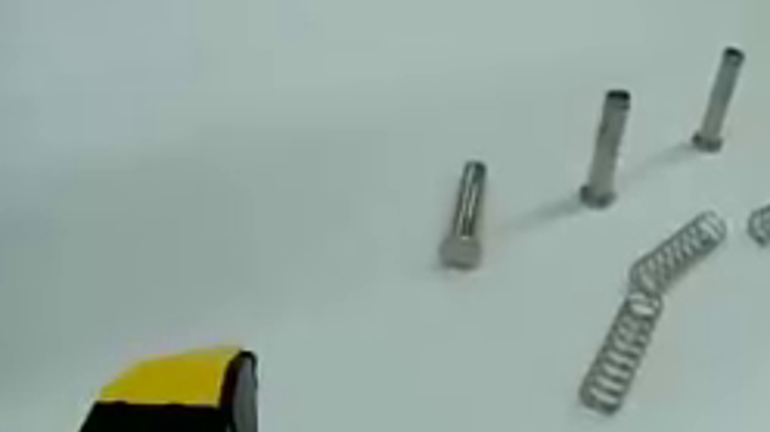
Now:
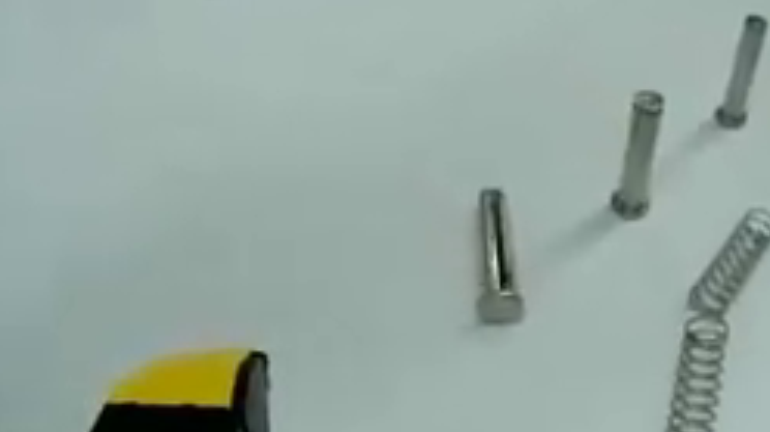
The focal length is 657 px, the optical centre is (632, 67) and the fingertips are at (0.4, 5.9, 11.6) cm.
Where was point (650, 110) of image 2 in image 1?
[618, 103]
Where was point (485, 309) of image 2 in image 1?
[447, 252]
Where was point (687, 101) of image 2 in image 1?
[670, 123]
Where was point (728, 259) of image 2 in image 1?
[672, 249]
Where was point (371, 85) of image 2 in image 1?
[391, 71]
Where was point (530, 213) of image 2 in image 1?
[506, 191]
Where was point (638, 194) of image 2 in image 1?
[604, 186]
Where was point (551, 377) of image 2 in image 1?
[493, 324]
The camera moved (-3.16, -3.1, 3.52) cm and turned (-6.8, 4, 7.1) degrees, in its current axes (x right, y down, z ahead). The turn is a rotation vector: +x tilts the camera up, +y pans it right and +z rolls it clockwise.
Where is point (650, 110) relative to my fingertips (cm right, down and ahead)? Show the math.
Match in image 1: (618, 103)
Lens distortion: small
With the camera's turn undone = (618, 103) rotated by (6.8, -4, -7.1) degrees = (572, 29)
Parallax in y = 29 - 110 = -81 px
Pixels from centre = 29 - 67 = -38 px
Depth = (focal length * move down - pixels from centre * move ahead) / parallax = (657 * (-3.1) - (-38) * 3.52) / (-81) = (-2036.7 - (-133.76)) / (-81) = -1902.94 / (-81) = 23.5 cm
Right of the camera = (x - centre x) * depth / focal length = (650 - 632) * 23.5 / 657 = 0.6 cm
Down from the camera = (y - centre y) * depth / focal length = (110 - 67) * 23.5 / 657 = 1.5 cm
From the fingertips = (right, down, depth) - fingertips = (0.6, 1.5, 23.5) - (0.4, 5.9, 11.6) = (0.2, -4.4, 11.9) cm
Is that point where the fingertips would close? no
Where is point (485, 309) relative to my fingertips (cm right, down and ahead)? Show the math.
Match in image 1: (447, 252)
Lens distortion: large, but it mostly cancels out here
With the camera's turn undone = (447, 252) rotated by (6.8, -4, -7.1) degrees = (422, 197)
Parallax in y = 197 - 309 = -112 px
Pixels from centre = 197 - 67 = 130 px
Depth = (focal length * move down - pixels from centre * move ahead) / parallax = (657 * (-3.1) - 130 * 3.52) / (-112) = (-2036.7 - 457.6) / (-112) = -2494.3 / (-112) = 22.3 cm
Right of the camera ≈ -5.3 cm
Down from the camera ≈ 8.8 cm
From the fingertips = (right, down, depth) - fingertips = (-5.3, 8.8, 22.3) - (0.4, 5.9, 11.6) = (-5.7, 2.9, 10.7) cm
Is that point where the fingertips would close? no
